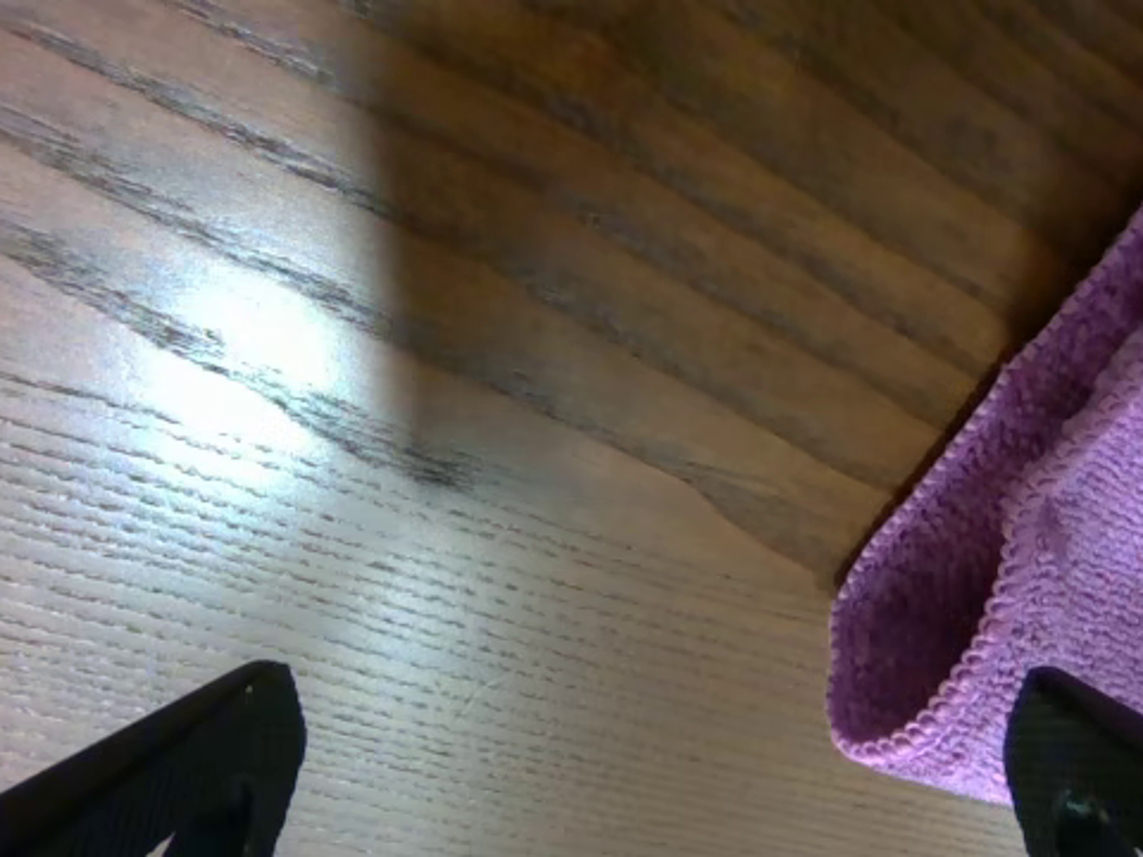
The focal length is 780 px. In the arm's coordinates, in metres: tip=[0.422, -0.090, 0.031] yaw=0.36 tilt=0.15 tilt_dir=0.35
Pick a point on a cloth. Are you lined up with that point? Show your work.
Cloth: pixel (1141, 536)
Where the gripper would land: (606, 529)
Error right in the image ≈ 0.085 m
Error up in the image ≈ 0.003 m
Image right, in the arm's axes = (cos(yaw), sin(yaw)) = (cos(0.36), sin(0.36)) = (0.936, 0.352)
Image up, in the arm's axes = (-sin(yaw), cos(yaw)) = (-0.352, 0.936)
Move = error right * image right + error up * image up = 0.085 * (0.936, 0.352) + 0.003 * (-0.352, 0.936) = (0.079, 0.033) m
New position = tip + move = (0.422, -0.090) + (0.079, 0.033) = (0.501, -0.057) m
Distance to move = sqrt(0.079^2 + 0.033^2) = 0.086 m
Lined up (within 0.02 m)? 0.086 >= 0.02, so no
